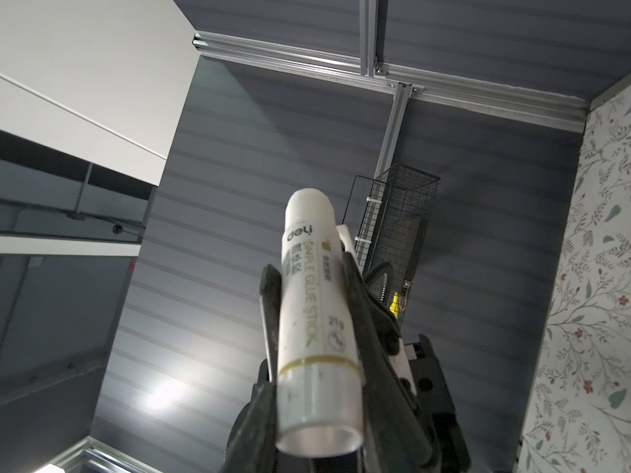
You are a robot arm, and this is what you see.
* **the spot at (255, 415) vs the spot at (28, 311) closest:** The spot at (255, 415).
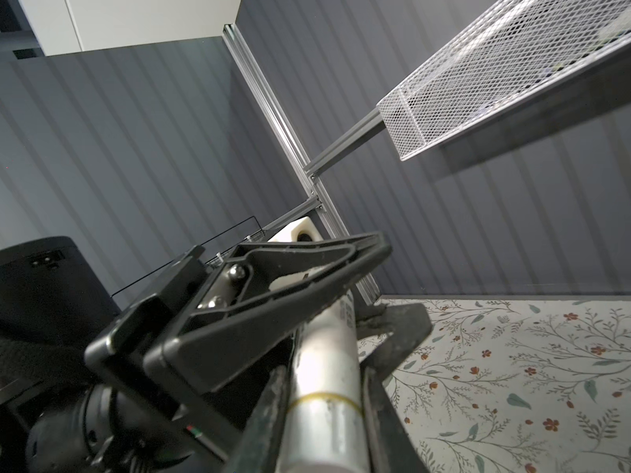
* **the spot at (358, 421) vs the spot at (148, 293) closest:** The spot at (358, 421).
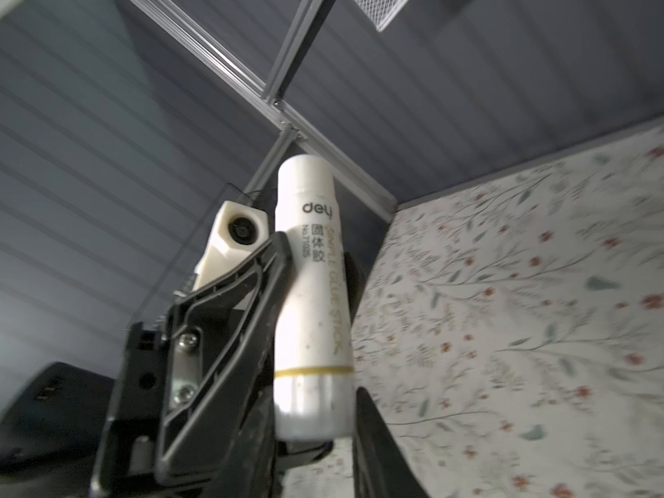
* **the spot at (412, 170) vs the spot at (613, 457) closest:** The spot at (613, 457).
